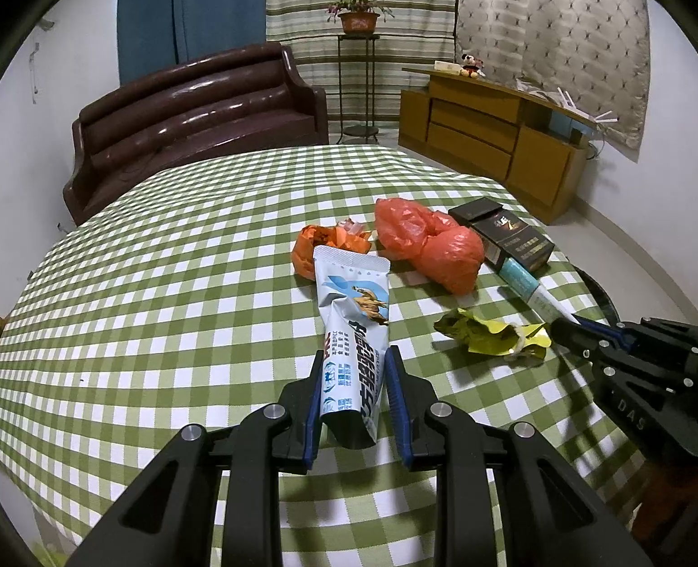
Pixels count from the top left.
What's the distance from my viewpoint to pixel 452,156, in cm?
Approximately 155.3 cm

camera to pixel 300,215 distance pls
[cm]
Approximately 25.6 cm

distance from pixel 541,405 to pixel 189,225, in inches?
Approximately 13.6 in

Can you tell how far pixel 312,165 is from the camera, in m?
Approximately 0.381 m

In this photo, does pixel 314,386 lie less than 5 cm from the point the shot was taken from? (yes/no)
No

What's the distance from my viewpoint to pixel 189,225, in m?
Approximately 0.263 m

